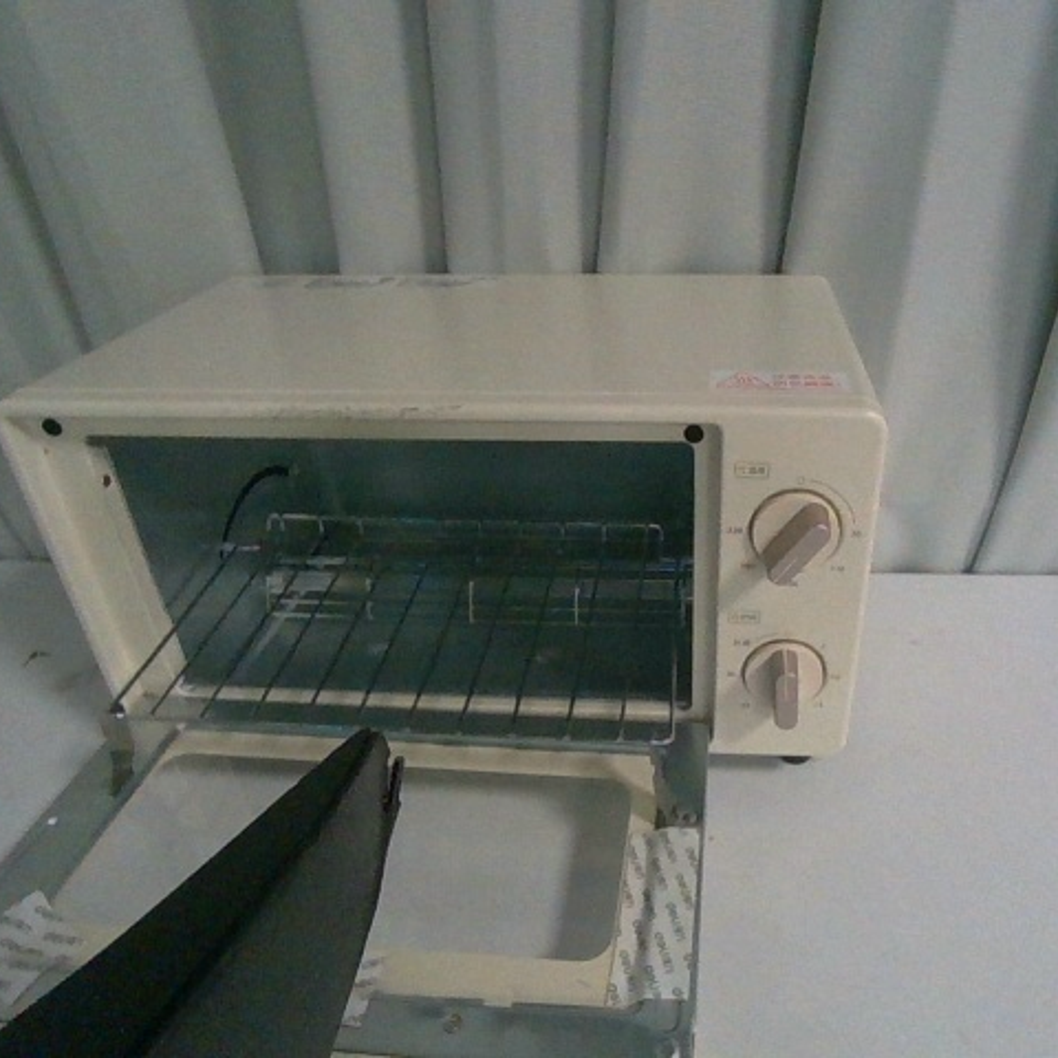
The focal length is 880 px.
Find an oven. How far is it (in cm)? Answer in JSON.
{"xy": [532, 527], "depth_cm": 54.8}
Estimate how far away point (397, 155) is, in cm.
46.9
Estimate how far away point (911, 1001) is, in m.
0.343
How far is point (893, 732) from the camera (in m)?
0.472
